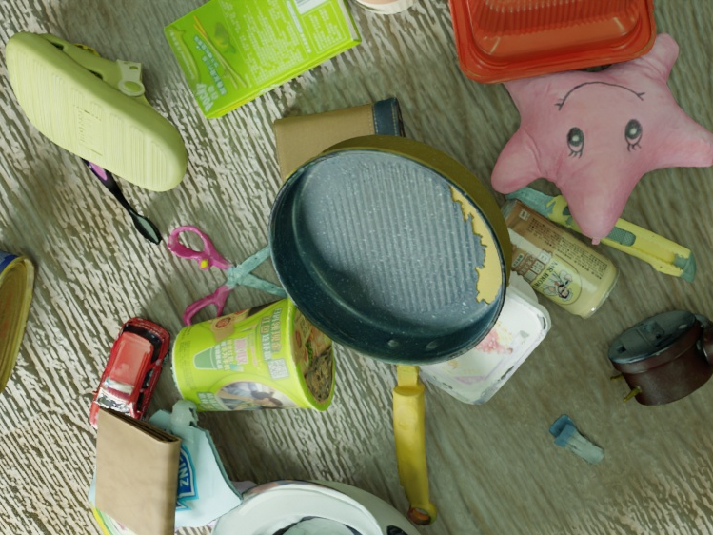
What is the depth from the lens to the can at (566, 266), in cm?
77.4
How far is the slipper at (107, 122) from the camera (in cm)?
76.3
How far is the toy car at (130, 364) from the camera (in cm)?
83.0
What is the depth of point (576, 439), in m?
0.82
